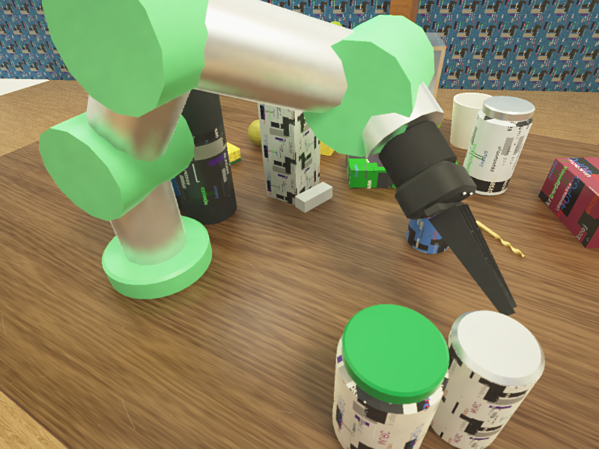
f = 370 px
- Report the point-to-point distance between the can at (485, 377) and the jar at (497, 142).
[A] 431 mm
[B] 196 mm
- [A]
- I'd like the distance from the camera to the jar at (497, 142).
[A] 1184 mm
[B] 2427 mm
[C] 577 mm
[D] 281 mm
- [C]
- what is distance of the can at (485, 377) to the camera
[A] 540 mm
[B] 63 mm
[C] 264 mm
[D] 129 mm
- [C]
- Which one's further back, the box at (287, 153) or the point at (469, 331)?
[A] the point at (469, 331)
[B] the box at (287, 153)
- [B]
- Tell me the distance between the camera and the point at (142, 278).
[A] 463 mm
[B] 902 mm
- [A]
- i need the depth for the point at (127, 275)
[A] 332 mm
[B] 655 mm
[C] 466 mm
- [C]
